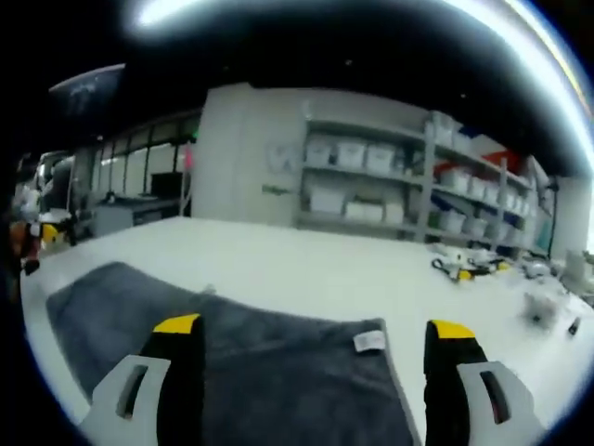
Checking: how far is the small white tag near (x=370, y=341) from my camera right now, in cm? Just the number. 25.3
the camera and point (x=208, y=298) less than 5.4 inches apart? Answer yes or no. No.
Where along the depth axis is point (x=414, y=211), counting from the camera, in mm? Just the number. 2600
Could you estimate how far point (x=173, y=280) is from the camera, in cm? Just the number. 37.5
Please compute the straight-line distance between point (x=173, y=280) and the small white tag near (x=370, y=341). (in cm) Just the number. 43.4
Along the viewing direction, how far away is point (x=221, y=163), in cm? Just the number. 260.1
